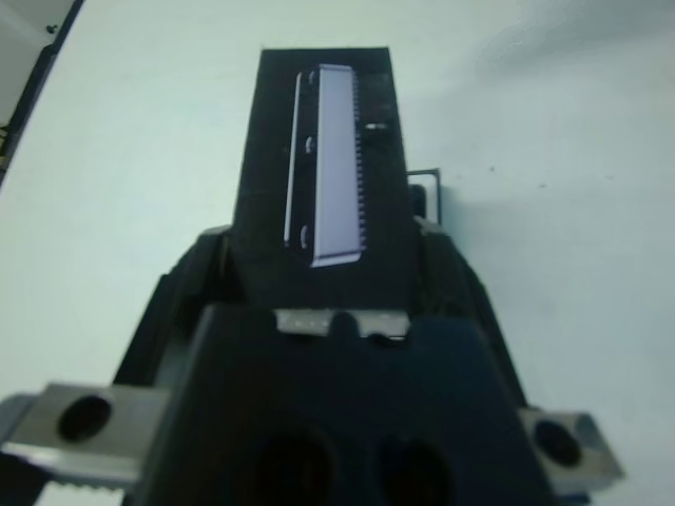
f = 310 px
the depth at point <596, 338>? 17.8cm.
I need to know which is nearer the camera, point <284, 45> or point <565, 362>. Point <565, 362>.
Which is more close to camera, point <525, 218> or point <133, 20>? Point <525, 218>.
